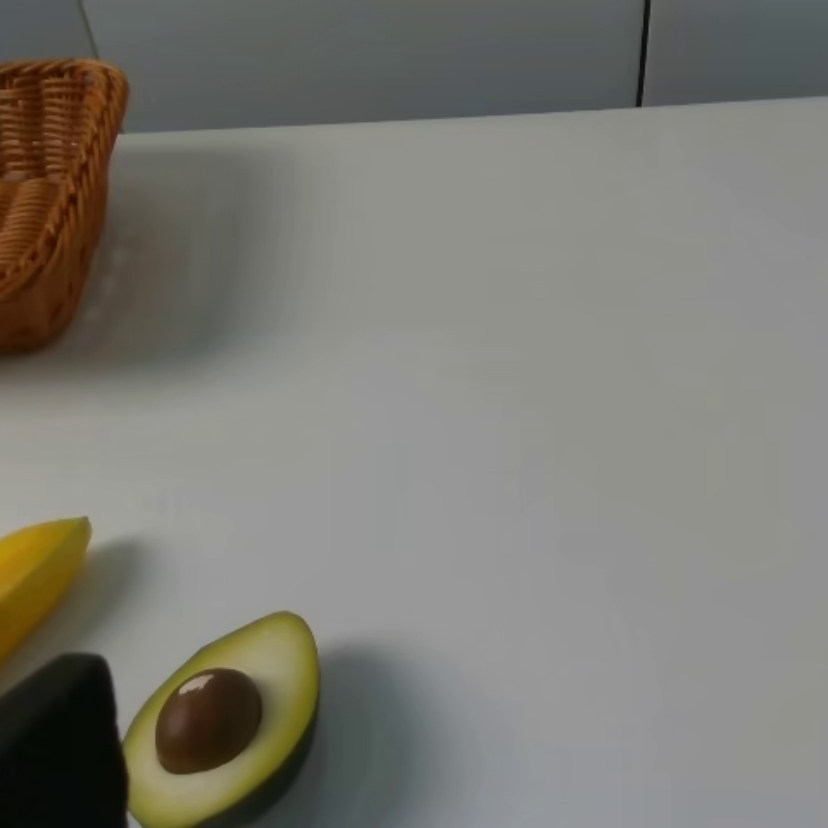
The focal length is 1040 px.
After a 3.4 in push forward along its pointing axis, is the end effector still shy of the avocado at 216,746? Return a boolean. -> True
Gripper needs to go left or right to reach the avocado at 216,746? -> left
